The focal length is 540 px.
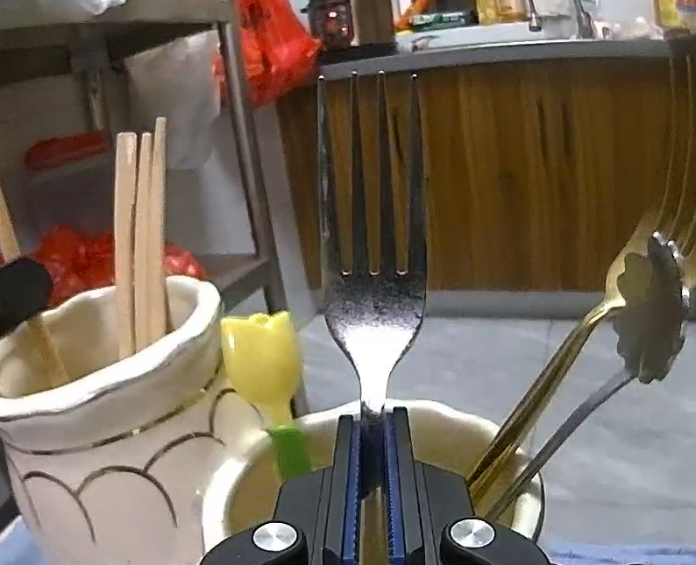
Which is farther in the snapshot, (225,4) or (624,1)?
(624,1)

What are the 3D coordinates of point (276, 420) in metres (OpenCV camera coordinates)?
(-0.019, 0.036, 0.140)

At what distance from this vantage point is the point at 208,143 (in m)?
1.134

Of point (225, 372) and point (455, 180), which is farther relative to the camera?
point (455, 180)

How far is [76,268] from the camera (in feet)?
2.005

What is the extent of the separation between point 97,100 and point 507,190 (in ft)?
3.378

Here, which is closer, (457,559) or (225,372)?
(457,559)

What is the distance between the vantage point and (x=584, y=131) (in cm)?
125.0

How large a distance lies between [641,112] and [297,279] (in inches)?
44.27

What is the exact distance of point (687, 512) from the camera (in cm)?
74.5

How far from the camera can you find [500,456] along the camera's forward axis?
0.384 ft

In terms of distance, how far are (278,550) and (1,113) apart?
3.123 ft

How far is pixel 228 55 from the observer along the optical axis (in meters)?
0.781

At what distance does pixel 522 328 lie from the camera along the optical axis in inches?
58.09

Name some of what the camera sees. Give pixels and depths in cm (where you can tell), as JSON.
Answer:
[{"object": "silver steel fork", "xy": [374, 264]}, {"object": "round cream ceramic holder", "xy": [234, 491], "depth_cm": 12.5}]

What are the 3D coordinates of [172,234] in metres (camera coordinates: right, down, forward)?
(-0.398, -0.110, 1.177)

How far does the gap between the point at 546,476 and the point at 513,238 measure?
707 mm

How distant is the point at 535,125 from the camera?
4.256ft
